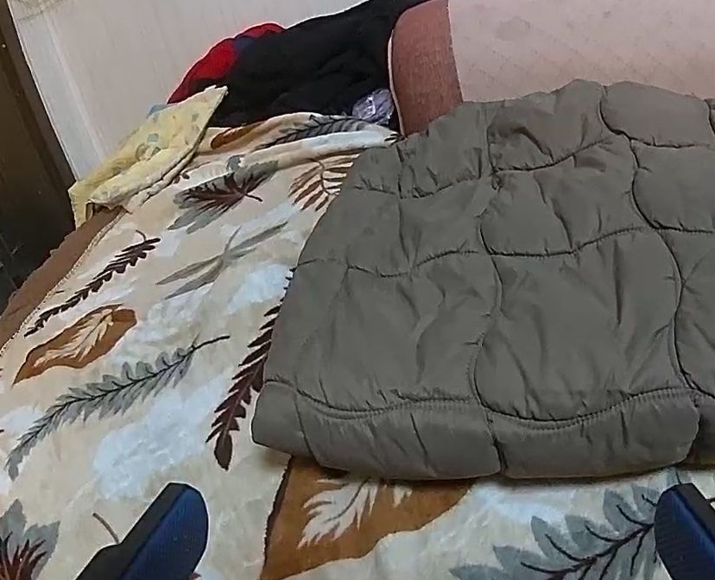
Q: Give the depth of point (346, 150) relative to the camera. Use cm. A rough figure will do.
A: 73 cm
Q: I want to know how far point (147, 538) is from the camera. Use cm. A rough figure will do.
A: 9 cm
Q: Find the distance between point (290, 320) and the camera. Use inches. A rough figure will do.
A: 12 in
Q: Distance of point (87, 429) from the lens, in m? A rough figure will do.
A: 0.40 m
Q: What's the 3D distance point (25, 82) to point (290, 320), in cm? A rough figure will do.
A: 117 cm
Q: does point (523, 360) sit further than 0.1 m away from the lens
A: yes
